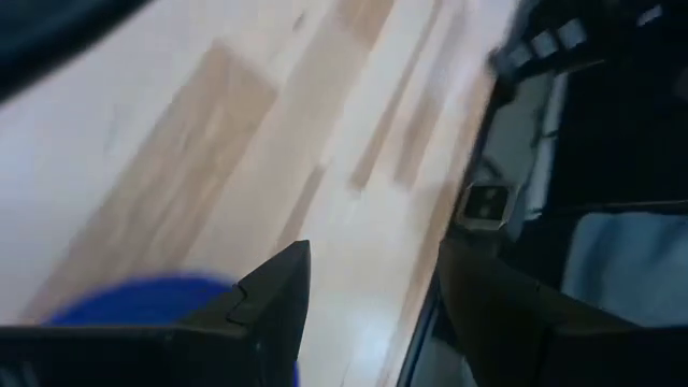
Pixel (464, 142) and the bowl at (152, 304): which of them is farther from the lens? pixel (464, 142)
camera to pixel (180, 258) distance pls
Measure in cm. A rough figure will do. 18
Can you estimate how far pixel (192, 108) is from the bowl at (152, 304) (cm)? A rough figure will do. 11
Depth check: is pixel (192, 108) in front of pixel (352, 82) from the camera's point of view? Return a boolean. true
